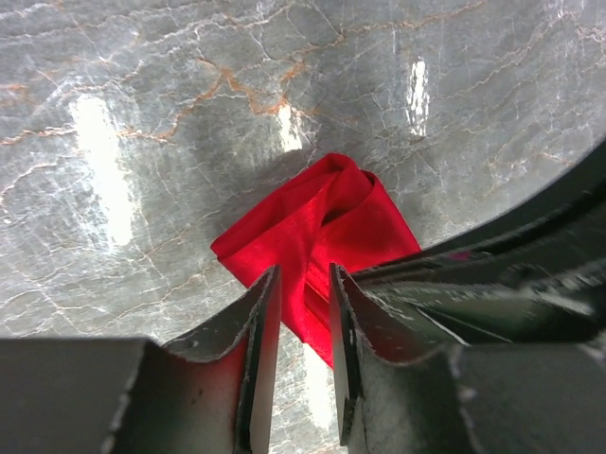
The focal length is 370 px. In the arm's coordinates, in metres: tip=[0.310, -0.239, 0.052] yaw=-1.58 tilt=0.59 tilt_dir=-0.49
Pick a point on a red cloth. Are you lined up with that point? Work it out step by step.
Red cloth: pixel (335, 215)
Spot straight below the gripper: (292, 256)
Gap right in the picture ≈ 0.023 m
Gap up in the picture ≈ 0.014 m
Picture right, in the arm's axes = (cos(yaw), sin(yaw)) = (cos(-1.58), sin(-1.58)) = (-0.009, -1.000)
Picture up, in the arm's axes = (-sin(yaw), cos(yaw)) = (1.000, -0.009)
Move = gap right × picture right + gap up × picture up = 0.023 × (-0.009, -1.000) + 0.014 × (1.000, -0.009) = (0.014, -0.023) m
Target = tip + move = (0.310, -0.239) + (0.014, -0.023) = (0.324, -0.262) m
Distance to move = √(0.014² + (-0.023)²) = 0.027 m
Lined up (within 0.02 m)? 0.027 ≥ 0.02, so no
